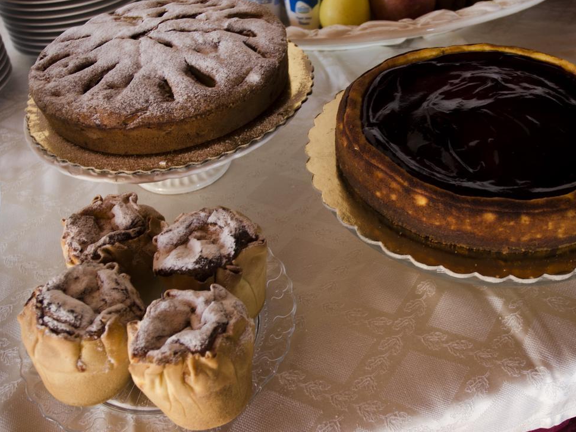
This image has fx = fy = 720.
Judging from the image, how far is the glass cake stand at 172,161 from the chocolate filled pastry at 82,331?
=> 8.5 inches
the chocolate filled pastry at 82,331 further from lens than the powdered sugar dusted tart at 161,73
True or false?
=> false
Between the powdered sugar dusted tart at 161,73 and the golden cake crust at 484,210, how far is it?
=> 14.1 inches
closer to camera: the golden cake crust at 484,210 or the glass cake stand at 172,161?
=> the golden cake crust
I'm trying to figure out how much farther back the spot at 275,327 is than the spot at 189,312. Any idea?
=> 3.6 inches
Please give distance of the spot at 275,327 from the round serving tray at 474,259.
=> 7.3 inches
What's the depth of the round serving tray at 474,259 in this frame?
=> 24.6 inches
How far does the spot at 322,309 lie from the point of view of this shot?
=> 26.5 inches
